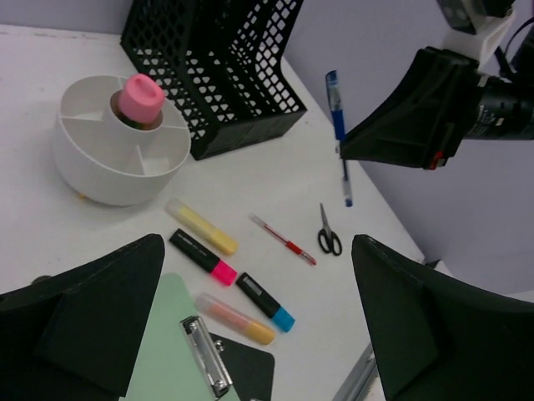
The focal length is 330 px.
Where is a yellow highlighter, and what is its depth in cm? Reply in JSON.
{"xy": [175, 208], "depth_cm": 45.9}
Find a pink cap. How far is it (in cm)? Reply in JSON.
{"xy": [142, 98], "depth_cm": 33.3}
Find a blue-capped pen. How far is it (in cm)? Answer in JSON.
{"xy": [332, 85], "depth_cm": 27.7}
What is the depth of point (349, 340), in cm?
54.4
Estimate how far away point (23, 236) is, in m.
0.344
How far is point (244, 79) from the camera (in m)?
0.702
